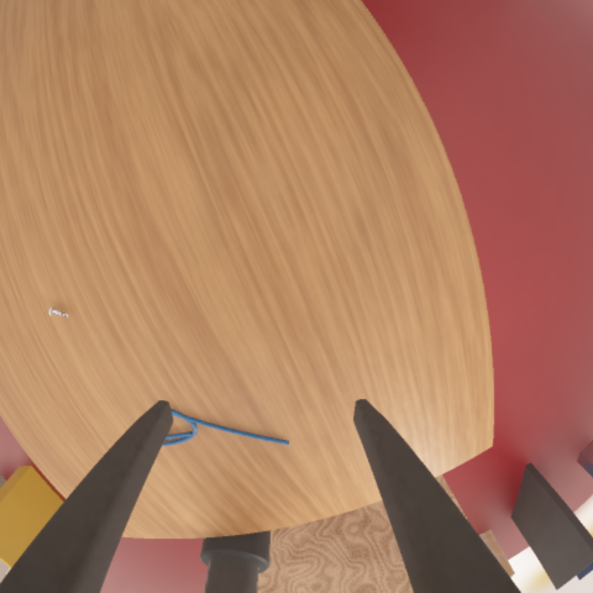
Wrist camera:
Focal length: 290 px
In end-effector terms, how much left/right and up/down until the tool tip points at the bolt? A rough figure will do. left by 17 cm, up by 3 cm
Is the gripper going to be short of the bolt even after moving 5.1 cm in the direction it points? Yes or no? yes
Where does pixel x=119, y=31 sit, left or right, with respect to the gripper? left
